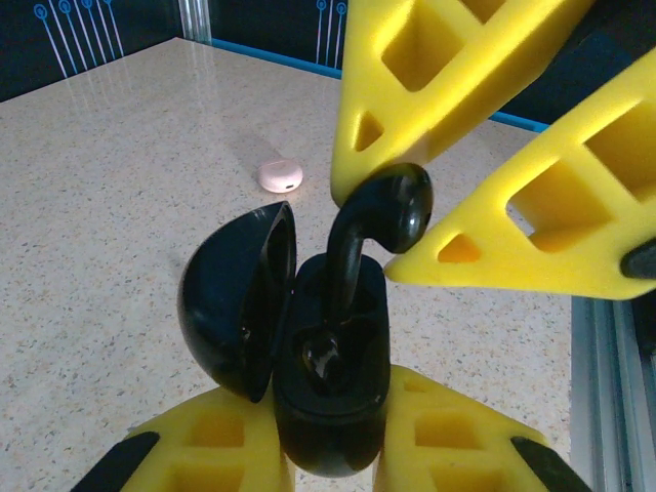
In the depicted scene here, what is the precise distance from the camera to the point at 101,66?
0.63 m

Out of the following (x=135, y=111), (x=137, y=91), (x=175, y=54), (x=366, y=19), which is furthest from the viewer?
(x=175, y=54)

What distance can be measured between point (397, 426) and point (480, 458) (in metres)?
0.01

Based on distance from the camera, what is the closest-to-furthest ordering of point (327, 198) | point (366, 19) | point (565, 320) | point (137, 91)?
point (366, 19), point (565, 320), point (327, 198), point (137, 91)

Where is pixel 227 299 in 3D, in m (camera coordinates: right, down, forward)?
(-0.015, 0.008, 0.061)

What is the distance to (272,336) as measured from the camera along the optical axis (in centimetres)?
7.3

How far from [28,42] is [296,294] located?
0.65 m

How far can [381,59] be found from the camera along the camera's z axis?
0.201ft

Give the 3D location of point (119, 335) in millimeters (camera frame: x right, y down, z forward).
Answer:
(-151, 66, 288)

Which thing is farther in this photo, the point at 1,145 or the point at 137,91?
the point at 137,91

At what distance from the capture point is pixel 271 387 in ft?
0.23

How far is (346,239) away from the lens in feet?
0.22

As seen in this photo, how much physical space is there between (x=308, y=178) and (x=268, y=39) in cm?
43.3

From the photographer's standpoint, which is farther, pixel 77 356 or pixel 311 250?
pixel 311 250

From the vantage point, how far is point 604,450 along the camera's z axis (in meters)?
0.26

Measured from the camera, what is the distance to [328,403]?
6.1 centimetres

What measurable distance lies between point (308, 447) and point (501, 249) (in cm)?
4.2

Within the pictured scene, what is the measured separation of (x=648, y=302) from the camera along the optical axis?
34.1 cm

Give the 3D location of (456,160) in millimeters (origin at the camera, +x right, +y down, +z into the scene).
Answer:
(162, -107, 502)

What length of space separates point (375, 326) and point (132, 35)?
0.77m

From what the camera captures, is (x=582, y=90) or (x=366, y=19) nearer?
(x=366, y=19)

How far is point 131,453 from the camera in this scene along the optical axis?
5.7 cm

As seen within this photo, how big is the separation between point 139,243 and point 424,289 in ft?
0.84
